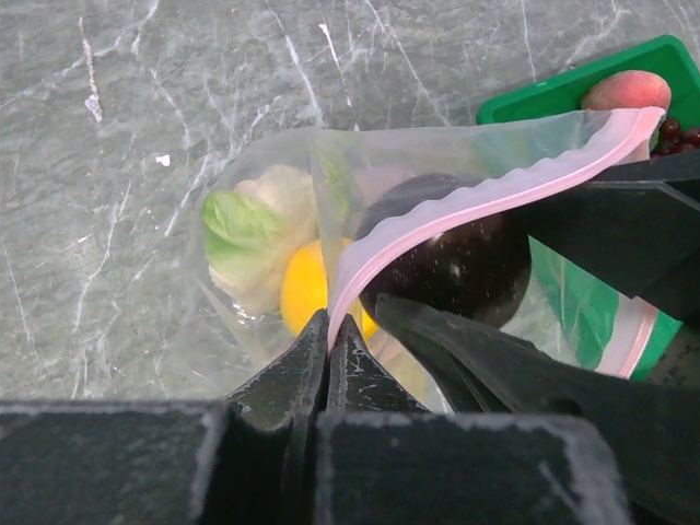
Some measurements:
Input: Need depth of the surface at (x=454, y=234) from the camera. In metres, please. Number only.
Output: 0.152
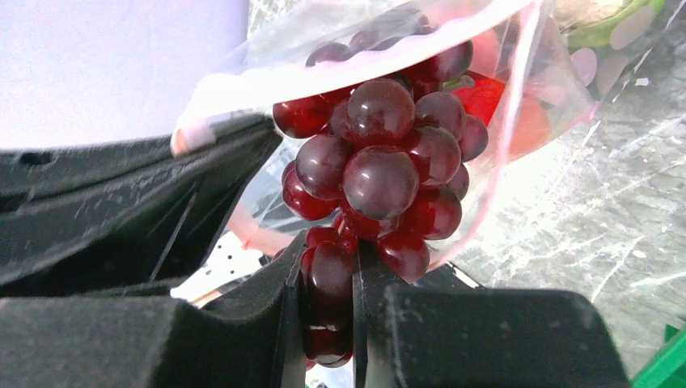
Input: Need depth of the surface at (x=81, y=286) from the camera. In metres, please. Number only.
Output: 0.122
